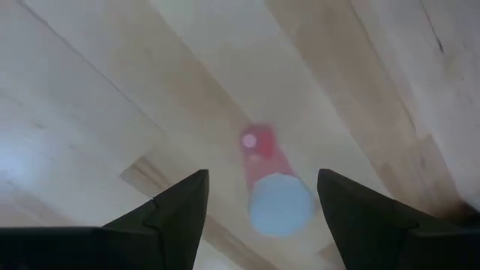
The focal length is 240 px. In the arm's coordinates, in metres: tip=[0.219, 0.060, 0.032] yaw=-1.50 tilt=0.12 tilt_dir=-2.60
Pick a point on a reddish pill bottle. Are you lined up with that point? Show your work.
Reddish pill bottle: at (271, 188)
Spot straight below the gripper: (264, 177)
Error right in the image ≈ 0.001 m
Error up in the image ≈ 0.003 m
Image right, in the arm's axes = (cos(yaw), sin(yaw)) = (cos(-1.50), sin(-1.50)) = (0.071, -0.997)
Image up, in the arm's axes = (-sin(yaw), cos(yaw)) = (0.997, 0.071)
Move = error right × image right + error up × image up = 0.001 × (0.071, -0.997) + 0.003 × (0.997, 0.071) = (0.003, -0.001) m
New position = tip + move = (0.219, 0.060) + (0.003, -0.001) = (0.222, 0.059) m
Distance to move = √(0.003² + (-0.001)²) = 0.003 m
Lined up (within 0.02 m)? 0.003 < 0.02, so yes
